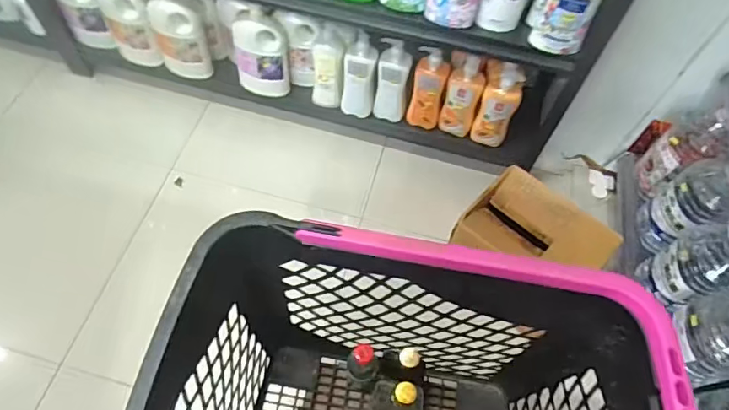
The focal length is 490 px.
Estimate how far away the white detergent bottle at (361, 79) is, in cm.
134.4
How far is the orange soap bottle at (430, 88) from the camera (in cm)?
130.9
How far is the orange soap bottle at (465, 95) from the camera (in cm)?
131.4
